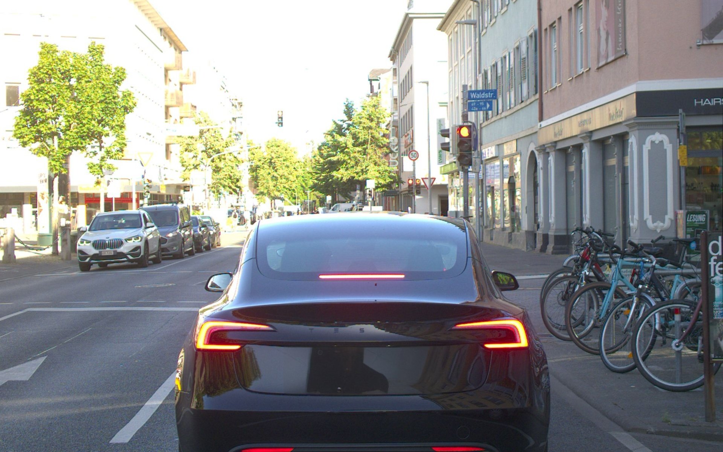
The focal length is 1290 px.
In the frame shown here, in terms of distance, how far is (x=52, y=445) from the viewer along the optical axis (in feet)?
27.3

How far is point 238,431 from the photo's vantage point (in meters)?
5.85

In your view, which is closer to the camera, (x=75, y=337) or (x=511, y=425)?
(x=511, y=425)

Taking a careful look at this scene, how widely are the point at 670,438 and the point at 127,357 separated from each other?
6.43 metres

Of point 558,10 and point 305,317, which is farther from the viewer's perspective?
point 558,10

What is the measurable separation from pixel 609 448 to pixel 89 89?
3847 centimetres

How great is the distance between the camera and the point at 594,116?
108 feet

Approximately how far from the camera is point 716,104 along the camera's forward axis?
26.7m

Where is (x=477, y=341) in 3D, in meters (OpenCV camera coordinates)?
(0.53, 0.54, 5.80)

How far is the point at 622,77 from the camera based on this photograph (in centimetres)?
2997

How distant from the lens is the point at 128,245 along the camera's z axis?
34130 millimetres

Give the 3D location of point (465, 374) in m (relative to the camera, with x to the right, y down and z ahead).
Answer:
(0.47, 0.67, 5.71)

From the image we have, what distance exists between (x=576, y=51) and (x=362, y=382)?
3102 cm

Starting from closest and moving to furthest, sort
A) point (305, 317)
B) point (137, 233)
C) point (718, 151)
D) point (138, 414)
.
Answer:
point (305, 317)
point (138, 414)
point (718, 151)
point (137, 233)

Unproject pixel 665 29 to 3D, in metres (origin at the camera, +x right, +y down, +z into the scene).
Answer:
(6.45, -4.02, 27.14)

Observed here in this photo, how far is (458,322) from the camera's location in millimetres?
5771

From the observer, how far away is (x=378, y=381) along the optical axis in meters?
5.73

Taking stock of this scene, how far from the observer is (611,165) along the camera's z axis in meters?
32.3

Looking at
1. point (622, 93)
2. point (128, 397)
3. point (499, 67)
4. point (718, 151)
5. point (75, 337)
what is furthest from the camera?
point (499, 67)

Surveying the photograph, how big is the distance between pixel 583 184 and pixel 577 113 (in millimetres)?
2928

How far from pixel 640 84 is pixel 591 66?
6059mm

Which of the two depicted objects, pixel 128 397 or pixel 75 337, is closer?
pixel 128 397

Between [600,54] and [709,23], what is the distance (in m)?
6.08
